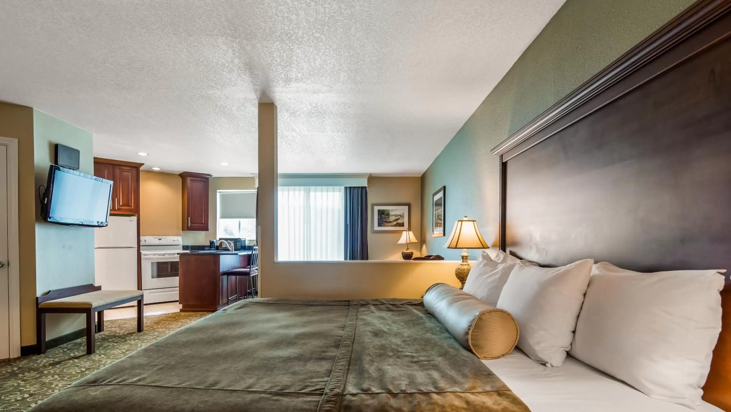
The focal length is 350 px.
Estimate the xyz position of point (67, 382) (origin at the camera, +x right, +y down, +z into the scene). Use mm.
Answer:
(-2346, 1383, 2721)

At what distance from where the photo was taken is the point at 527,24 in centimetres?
201

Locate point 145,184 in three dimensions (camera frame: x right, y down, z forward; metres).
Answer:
(-4.19, -0.42, 6.59)

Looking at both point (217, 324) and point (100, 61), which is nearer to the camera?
point (217, 324)

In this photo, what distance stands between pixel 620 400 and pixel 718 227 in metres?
0.58

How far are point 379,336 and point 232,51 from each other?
202 centimetres

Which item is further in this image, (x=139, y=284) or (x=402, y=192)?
(x=402, y=192)

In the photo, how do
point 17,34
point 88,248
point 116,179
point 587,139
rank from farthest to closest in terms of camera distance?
point 116,179, point 88,248, point 17,34, point 587,139

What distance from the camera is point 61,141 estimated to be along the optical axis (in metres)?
3.76

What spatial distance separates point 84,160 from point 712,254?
17.7ft

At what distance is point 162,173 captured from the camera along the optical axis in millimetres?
6730

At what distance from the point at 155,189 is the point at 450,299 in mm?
6726

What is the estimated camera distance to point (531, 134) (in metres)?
2.19

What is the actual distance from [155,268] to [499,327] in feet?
20.6

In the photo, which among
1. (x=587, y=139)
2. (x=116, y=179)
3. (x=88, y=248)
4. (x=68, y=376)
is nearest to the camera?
(x=587, y=139)

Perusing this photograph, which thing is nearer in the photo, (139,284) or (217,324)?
(217,324)

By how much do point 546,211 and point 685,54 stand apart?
104cm

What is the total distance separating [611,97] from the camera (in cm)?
146

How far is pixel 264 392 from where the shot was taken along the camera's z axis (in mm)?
1005

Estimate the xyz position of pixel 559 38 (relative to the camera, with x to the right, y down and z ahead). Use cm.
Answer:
(106, -92, 190)

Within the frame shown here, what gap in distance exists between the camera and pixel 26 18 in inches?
76.3

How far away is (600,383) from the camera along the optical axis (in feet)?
3.59

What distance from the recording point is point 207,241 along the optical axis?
721 centimetres
